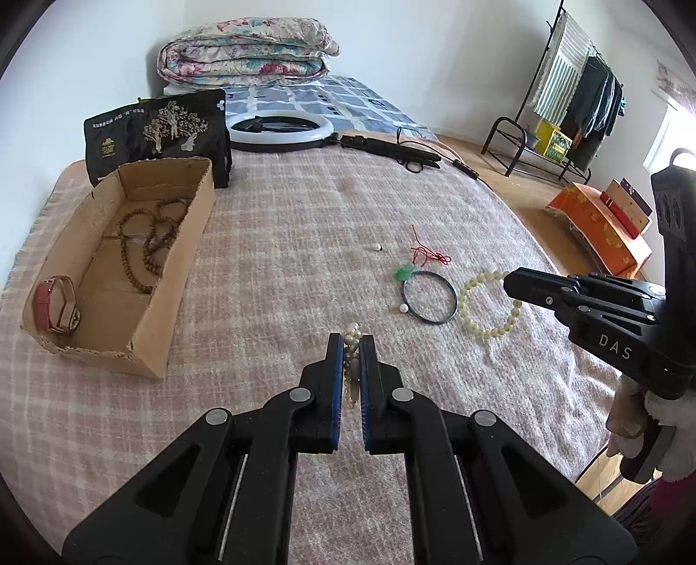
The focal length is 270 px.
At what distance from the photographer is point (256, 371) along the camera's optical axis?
0.204m

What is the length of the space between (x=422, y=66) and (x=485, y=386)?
1942mm

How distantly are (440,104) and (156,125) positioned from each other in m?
1.986

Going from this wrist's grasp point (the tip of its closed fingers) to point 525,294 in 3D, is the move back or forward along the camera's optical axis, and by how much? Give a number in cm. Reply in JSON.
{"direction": "forward", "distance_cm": 1.9}

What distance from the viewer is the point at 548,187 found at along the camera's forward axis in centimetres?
186.6

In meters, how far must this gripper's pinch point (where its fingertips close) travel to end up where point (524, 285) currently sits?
0.122

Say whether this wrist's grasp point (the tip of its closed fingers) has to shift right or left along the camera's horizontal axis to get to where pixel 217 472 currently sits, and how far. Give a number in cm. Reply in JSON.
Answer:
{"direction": "left", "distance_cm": 3.1}

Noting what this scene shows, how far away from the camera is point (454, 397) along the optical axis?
0.718ft

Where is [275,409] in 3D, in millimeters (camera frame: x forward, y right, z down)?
(67, -21, 38)

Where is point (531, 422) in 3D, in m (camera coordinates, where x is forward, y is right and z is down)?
(0.206, 0.196, 0.159)

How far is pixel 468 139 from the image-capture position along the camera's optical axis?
1.918 meters

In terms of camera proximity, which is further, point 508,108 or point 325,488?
point 508,108

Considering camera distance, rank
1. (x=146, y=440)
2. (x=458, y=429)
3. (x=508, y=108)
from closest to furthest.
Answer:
(x=458, y=429)
(x=146, y=440)
(x=508, y=108)

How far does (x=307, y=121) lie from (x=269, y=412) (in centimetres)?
64.0

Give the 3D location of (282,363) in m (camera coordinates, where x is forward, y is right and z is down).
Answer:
(0.214, -0.056, 0.075)

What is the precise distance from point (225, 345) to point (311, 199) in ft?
0.783

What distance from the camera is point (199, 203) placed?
0.825ft

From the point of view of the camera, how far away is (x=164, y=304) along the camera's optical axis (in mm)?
177

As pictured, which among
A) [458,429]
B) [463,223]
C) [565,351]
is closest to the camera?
[458,429]

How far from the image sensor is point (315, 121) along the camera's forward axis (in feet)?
1.806

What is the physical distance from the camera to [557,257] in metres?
1.103

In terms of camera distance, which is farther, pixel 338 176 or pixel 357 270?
pixel 338 176

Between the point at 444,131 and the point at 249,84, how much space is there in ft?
5.112

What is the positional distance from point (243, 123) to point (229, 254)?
0.405m

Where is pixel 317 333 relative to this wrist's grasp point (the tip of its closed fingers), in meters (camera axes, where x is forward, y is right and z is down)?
(0.109, -0.028, 0.018)

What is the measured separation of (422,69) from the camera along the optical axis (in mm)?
1384

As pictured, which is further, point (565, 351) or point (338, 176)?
point (338, 176)
